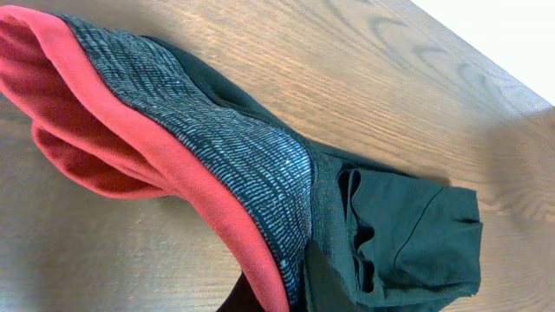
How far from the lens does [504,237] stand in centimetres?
48.9

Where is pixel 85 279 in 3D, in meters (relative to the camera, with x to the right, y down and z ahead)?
(-0.118, 0.075, 0.169)

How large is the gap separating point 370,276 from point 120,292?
224mm

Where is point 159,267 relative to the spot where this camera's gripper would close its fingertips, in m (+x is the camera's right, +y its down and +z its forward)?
(-0.082, 0.043, 0.097)

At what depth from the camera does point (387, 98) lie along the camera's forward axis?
38.0 centimetres

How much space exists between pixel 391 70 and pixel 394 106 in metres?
0.056

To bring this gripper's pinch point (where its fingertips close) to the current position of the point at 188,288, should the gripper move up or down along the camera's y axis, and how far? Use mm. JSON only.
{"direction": "down", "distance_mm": 60}

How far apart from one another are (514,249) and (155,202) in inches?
23.93

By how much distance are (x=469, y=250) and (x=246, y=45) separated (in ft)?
1.190

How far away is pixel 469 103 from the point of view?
20.67 inches

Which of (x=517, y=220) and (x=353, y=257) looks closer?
(x=353, y=257)

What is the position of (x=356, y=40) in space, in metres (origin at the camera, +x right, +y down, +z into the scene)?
(0.101, -0.153, 0.370)

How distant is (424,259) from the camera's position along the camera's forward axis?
0.327 metres

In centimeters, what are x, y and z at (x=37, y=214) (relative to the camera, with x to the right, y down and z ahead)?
(-14.2, 3.4, 16.4)

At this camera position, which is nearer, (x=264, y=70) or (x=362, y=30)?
(x=264, y=70)

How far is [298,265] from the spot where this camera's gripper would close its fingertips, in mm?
19

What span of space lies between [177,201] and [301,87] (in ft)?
0.561

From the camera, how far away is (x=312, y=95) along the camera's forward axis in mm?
305

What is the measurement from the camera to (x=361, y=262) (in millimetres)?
283

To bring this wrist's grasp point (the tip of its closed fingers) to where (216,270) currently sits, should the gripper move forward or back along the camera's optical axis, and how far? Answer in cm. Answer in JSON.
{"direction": "forward", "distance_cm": 11.7}

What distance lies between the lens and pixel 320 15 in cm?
34.0

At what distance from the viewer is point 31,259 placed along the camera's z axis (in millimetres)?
158

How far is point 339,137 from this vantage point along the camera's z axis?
31.4cm

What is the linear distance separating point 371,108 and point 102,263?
31.8 cm

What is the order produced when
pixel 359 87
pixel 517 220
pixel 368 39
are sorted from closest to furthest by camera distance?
1. pixel 359 87
2. pixel 368 39
3. pixel 517 220

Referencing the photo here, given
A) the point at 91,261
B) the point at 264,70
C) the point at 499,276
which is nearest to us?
the point at 91,261

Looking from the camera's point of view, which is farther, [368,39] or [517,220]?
[517,220]
